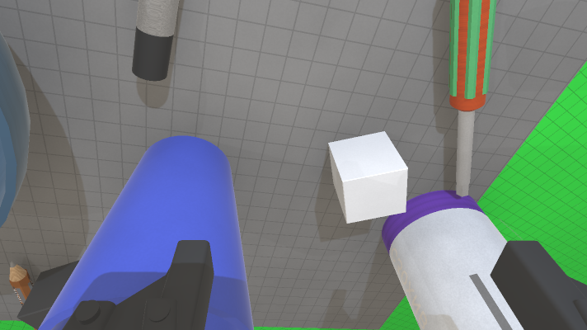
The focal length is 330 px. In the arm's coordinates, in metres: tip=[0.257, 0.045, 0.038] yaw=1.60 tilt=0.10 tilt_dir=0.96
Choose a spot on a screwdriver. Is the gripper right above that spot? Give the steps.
Screwdriver: at (470, 52)
Where the gripper would land: (303, 100)
Error right in the picture ≈ 0.067 m
Error up in the picture ≈ 0.028 m
Picture right, in the arm's axes = (cos(yaw), sin(yaw)) = (cos(1.60), sin(1.60)) = (-0.029, 1.000)
Picture up, in the arm's axes = (-sin(yaw), cos(yaw)) = (-1.000, -0.029)
Move = error right × picture right + error up × picture up = 0.067 × (-0.029, 1.000) + 0.028 × (-1.000, -0.029) = (-0.030, 0.066) m
New position = tip + move = (0.257, 0.045) + (-0.030, 0.066) = (0.227, 0.111) m
Length of the move = √((-0.030)² + 0.066²) = 0.072 m
Lined up (within 0.02 m)? 0.072 ≥ 0.02, so no
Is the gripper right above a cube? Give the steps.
Cube: at (368, 176)
Where the gripper would land: (303, 100)
Error right in the picture ≈ 0.027 m
Error up in the picture ≈ -0.025 m
Picture right, in the arm's axes = (cos(yaw), sin(yaw)) = (cos(1.60), sin(1.60)) = (-0.029, 1.000)
Picture up, in the arm's axes = (-sin(yaw), cos(yaw)) = (-1.000, -0.029)
Move = error right × picture right + error up × picture up = 0.027 × (-0.029, 1.000) + (-0.025) × (-1.000, -0.029) = (0.024, 0.028) m
New position = tip + move = (0.257, 0.045) + (0.024, 0.028) = (0.281, 0.073) m
Length of the move = √(0.024² + 0.028²) = 0.037 m
Lined up (within 0.02 m)? 0.037 ≥ 0.02, so no
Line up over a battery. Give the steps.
Battery: at (157, 8)
Where the gripper would land: (303, 100)
Error right in the picture ≈ -0.059 m
Error up in the picture ≈ 0.049 m
Picture right, in the arm's axes = (cos(yaw), sin(yaw)) = (cos(1.60), sin(1.60)) = (-0.029, 1.000)
Picture up, in the arm's axes = (-sin(yaw), cos(yaw)) = (-1.000, -0.029)
Move = error right × picture right + error up × picture up = -0.059 × (-0.029, 1.000) + 0.049 × (-1.000, -0.029) = (-0.047, -0.060) m
New position = tip + move = (0.257, 0.045) + (-0.047, -0.060) = (0.210, -0.015) m
Length of the move = √((-0.047)² + (-0.060)²) = 0.076 m
Already lined up (within 0.02 m)? 0.076 ≥ 0.02, so no
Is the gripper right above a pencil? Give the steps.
Pencil: at (20, 282)
Where the gripper would land: (303, 100)
Error right in the picture ≈ -0.178 m
Error up in the picture ≈ -0.119 m
Picture right, in the arm's axes = (cos(yaw), sin(yaw)) = (cos(1.60), sin(1.60)) = (-0.029, 1.000)
Picture up, in the arm's axes = (-sin(yaw), cos(yaw)) = (-1.000, -0.029)
Move = error right × picture right + error up × picture up = -0.178 × (-0.029, 1.000) + (-0.119) × (-1.000, -0.029) = (0.124, -0.175) m
New position = tip + move = (0.257, 0.045) + (0.124, -0.175) = (0.381, -0.130) m
Length of the move = √(0.124² + (-0.175)²) = 0.214 m
Lined up (within 0.02 m)? 0.214 ≥ 0.02, so no
